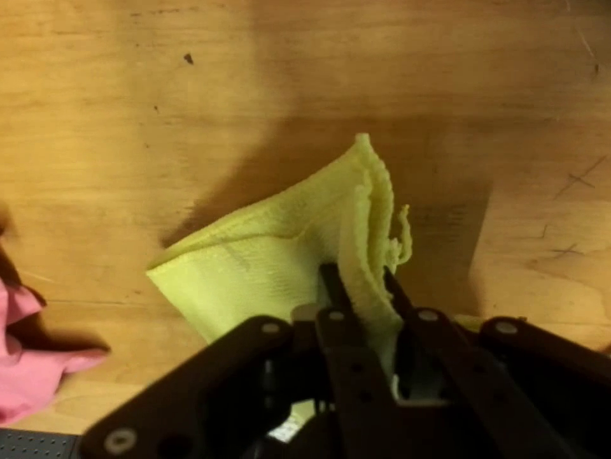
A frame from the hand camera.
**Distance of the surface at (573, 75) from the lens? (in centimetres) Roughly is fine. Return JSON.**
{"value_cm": 18}

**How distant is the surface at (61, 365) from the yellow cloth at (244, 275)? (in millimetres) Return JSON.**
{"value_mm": 156}

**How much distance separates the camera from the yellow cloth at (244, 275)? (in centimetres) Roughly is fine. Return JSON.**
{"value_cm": 20}

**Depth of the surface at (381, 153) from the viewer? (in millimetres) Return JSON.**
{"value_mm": 206}

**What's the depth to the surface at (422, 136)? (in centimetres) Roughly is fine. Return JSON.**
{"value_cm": 20}

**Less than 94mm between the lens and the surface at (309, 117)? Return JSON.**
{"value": false}

